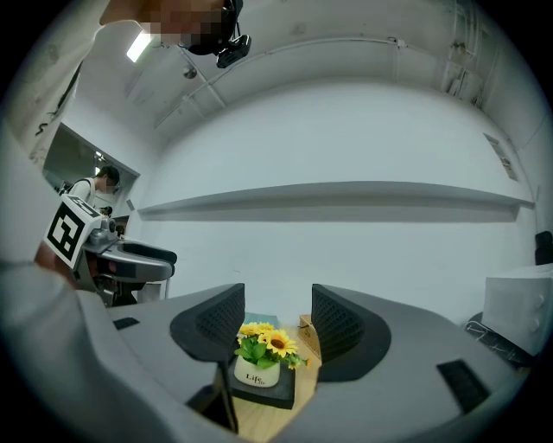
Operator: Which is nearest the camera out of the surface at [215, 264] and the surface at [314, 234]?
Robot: surface at [314, 234]
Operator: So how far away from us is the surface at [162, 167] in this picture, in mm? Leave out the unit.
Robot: 1589
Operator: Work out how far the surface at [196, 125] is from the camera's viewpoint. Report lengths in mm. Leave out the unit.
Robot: 1661
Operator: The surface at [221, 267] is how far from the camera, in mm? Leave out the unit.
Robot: 827
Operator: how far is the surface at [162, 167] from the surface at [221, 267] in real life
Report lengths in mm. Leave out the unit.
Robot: 1964
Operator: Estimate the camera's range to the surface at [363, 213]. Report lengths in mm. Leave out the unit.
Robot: 626
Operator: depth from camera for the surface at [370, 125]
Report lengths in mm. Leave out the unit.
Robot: 616
